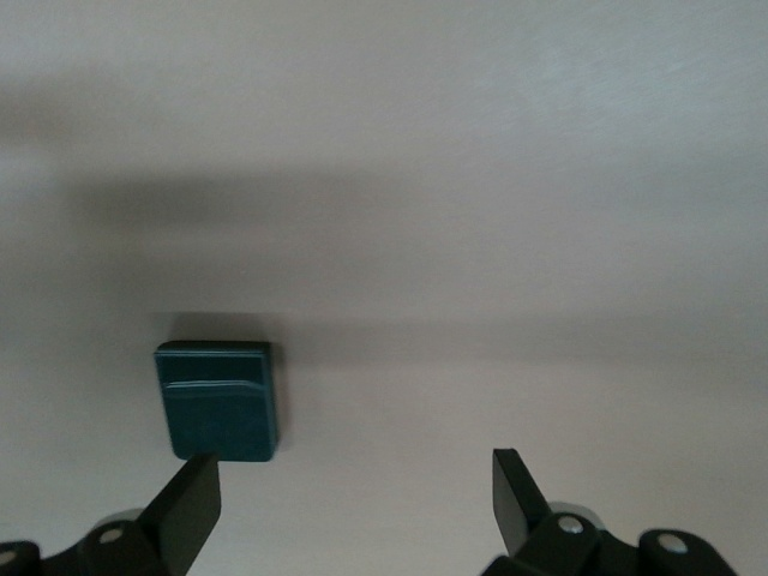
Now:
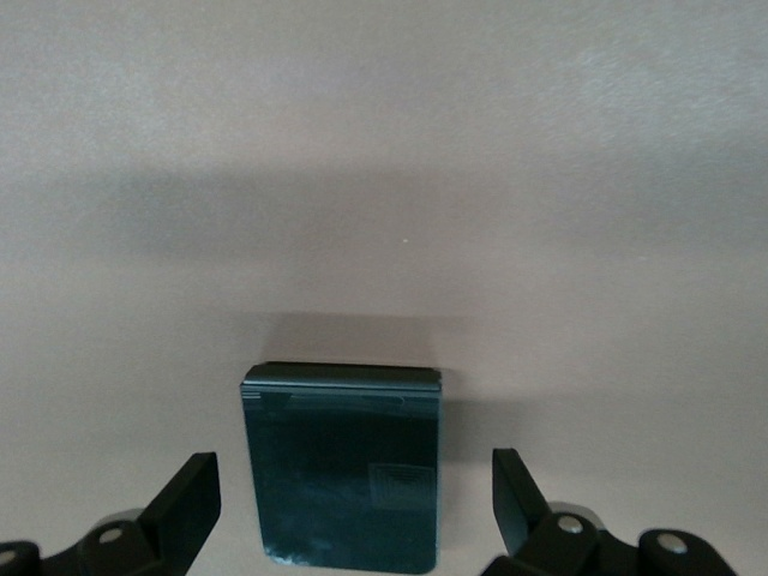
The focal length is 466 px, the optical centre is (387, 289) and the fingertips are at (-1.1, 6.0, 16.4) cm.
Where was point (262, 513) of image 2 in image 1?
[171, 429]
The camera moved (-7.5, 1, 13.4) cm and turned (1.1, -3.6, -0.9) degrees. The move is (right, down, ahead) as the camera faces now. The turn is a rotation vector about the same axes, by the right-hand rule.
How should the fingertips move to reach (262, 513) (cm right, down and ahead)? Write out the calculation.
Match in image 1: (171, 429)
Lens distortion: small
Corrected for the turn = (171, 429) rotated by (-1.1, 3.6, 0.9) degrees = (202, 432)
Shift in y = 432 − 513 = -81 px
Pixels from centre = 432 − 289 = 143 px
Depth = (focal length × move down − pixels from centre × move ahead) ÷ shift = (466 × 1 − 143 × 13.4) ÷ (-81) = (466 − 1916.2) ÷ (-81) = -1450.2 ÷ (-81) = 17.9 cm
Right of the camera = (x − centre x) × depth ÷ focal length = (262 − 387) × 17.9 ÷ 466 = -4.8 cm
Down from the camera = (y − centre y) × depth ÷ focal length = (513 − 289) × 17.9 ÷ 466 = 8.6 cm
From the fingertips = (right, down, depth) − fingertips = (-4.8, 8.6, 17.9) − (-1.1, 6.0, 16.4) = (-3.7, 2.6, 1.5) cm
Between the fingers? no
